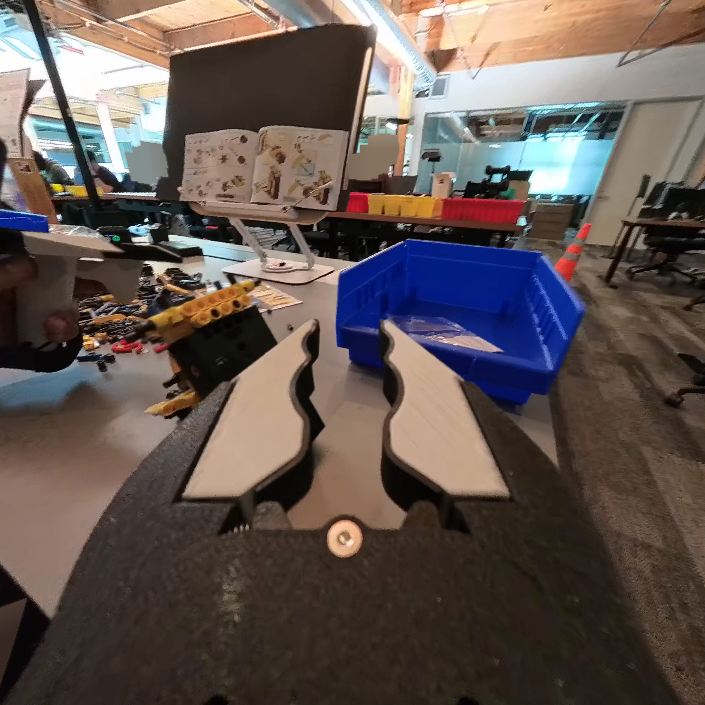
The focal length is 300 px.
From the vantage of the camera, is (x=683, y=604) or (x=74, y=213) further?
(x=74, y=213)

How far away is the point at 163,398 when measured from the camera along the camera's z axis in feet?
0.91

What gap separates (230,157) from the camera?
1.841 ft

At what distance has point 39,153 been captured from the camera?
11.712ft

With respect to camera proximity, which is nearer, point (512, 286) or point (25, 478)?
point (25, 478)

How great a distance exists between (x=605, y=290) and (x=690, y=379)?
198.9 centimetres

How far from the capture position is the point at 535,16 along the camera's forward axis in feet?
14.53

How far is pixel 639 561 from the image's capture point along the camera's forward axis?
2.830 feet

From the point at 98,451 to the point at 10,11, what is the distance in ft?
24.06

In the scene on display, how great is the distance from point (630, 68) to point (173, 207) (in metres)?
7.32

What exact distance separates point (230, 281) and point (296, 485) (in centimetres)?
59.4

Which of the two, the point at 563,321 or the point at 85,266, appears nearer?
the point at 563,321

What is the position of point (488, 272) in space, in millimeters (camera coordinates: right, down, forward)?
(225, -132, 487)

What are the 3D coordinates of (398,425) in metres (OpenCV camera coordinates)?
(0.012, 0.020, 0.080)

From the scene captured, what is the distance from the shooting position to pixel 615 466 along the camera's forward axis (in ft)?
3.83

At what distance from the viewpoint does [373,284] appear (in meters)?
0.38

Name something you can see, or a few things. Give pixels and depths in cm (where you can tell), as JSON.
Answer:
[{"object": "model", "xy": [217, 339], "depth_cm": 17.9}, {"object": "clear bag", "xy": [447, 331]}, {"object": "stand", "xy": [272, 72], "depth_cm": 52.5}]

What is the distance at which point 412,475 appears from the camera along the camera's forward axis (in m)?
0.07
